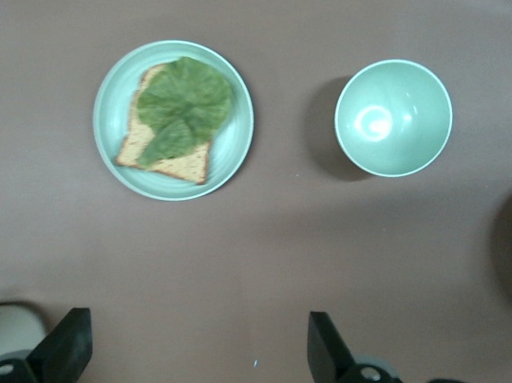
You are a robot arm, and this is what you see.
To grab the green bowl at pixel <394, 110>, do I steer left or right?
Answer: right
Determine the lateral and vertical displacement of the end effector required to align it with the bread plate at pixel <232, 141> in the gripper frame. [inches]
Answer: 0.8 to the right, 3.9 up
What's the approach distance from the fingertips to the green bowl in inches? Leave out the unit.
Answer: 12.1
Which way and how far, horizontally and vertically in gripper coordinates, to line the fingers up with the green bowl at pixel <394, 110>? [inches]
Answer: 8.8 to the right, 5.5 up
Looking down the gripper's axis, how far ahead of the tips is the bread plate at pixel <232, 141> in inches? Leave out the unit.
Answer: 12.4
